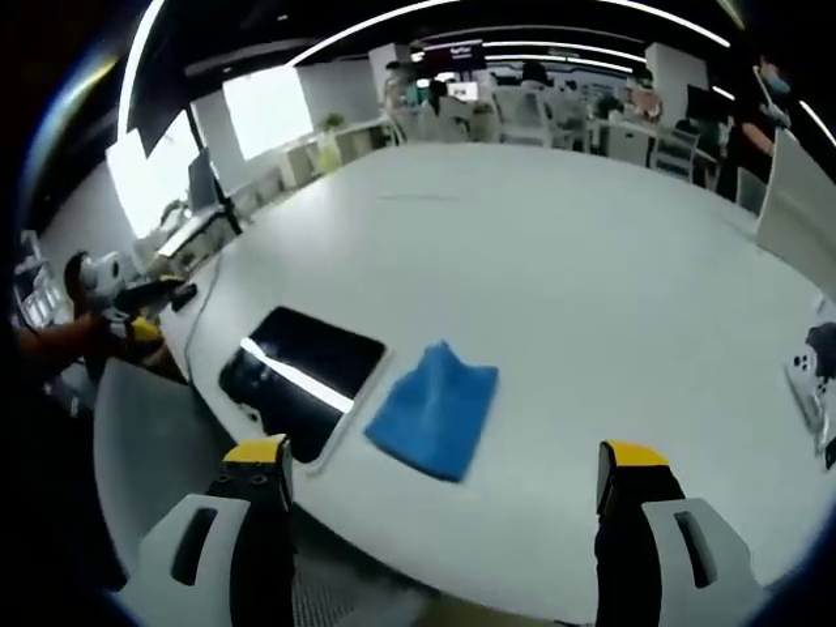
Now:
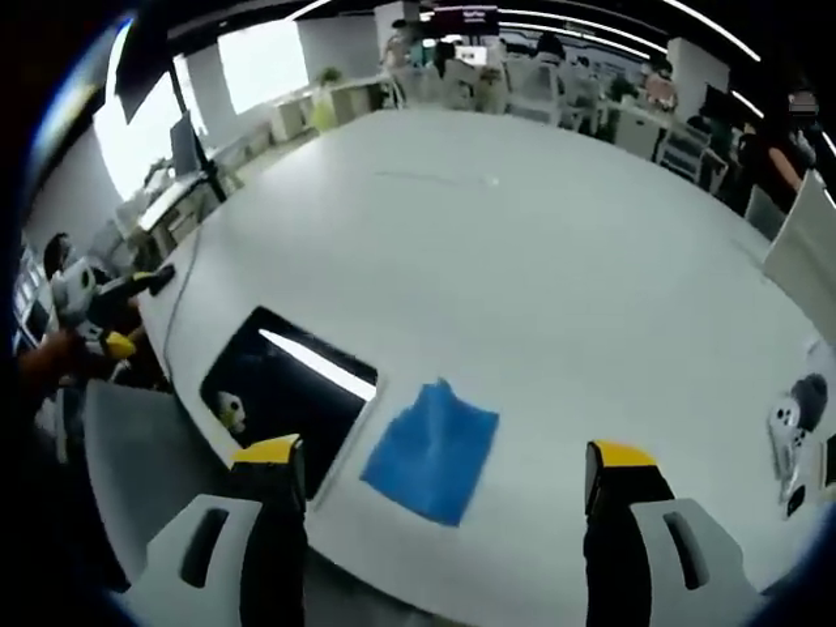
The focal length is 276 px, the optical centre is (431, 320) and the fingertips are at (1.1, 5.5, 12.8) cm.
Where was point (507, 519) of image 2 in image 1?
[514, 471]
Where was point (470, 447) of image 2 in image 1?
[471, 400]
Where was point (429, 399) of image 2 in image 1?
[429, 358]
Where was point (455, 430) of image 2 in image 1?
[455, 385]
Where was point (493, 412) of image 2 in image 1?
[492, 366]
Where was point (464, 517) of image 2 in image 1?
[467, 470]
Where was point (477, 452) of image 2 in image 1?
[478, 405]
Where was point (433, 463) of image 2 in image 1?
[433, 416]
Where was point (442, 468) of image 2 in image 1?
[442, 421]
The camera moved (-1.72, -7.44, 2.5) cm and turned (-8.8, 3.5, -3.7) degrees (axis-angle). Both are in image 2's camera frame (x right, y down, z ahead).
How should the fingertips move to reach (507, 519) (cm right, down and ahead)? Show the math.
Same point in image 1: (514, 471)
Lens distortion: too large to triangulate
Estimated depth ≈ 18.6 cm
Right of the camera ≈ 6.6 cm
Down from the camera ≈ 17.2 cm
Offset = (right, down, depth) - fingertips = (6.6, 17.2, 18.6) - (1.1, 5.5, 12.8) = (5.5, 11.7, 5.8) cm
Is that point where the fingertips would close? no
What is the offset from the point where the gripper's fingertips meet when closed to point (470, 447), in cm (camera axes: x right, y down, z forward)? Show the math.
Same point in image 1: (471, 400)
Lens distortion: too large to triangulate
Estimated depth ≈ 21.9 cm
Right of the camera ≈ 3.4 cm
Down from the camera ≈ 11.0 cm
Offset = (right, down, depth) - fingertips = (3.4, 11.0, 21.9) - (1.1, 5.5, 12.8) = (2.3, 5.5, 9.1) cm
Is that point where the fingertips would close? no
